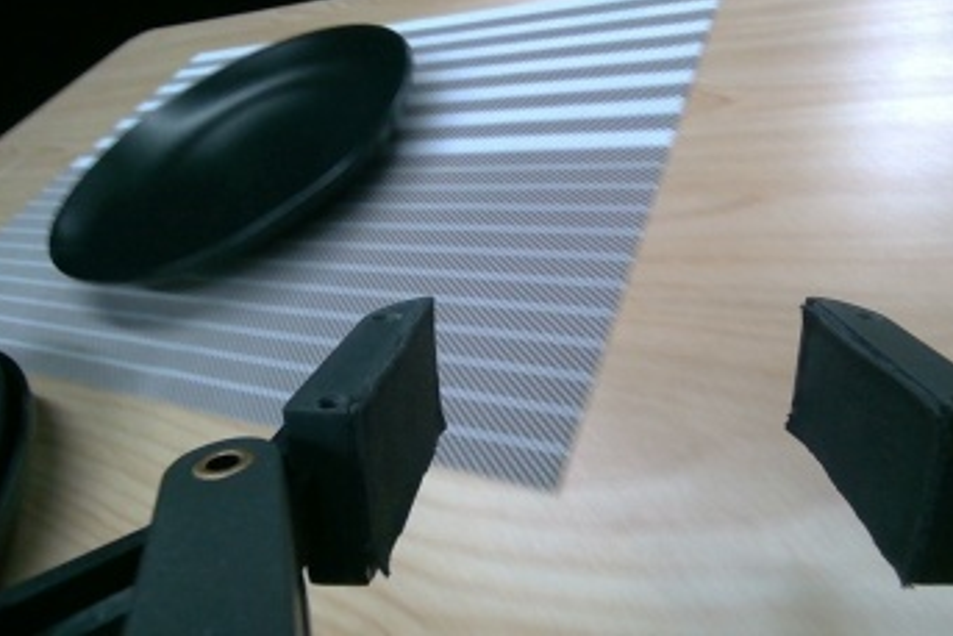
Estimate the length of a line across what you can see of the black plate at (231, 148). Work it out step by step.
Actual size ~ 20.2 cm
Edge pixels: (57, 263), (409, 55)
Apparent size = sqrt((409 - 57)**2 + (263 - 55)**2) = 409 px
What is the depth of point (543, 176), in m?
0.267
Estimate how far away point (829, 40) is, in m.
0.267
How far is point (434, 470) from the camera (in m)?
0.189
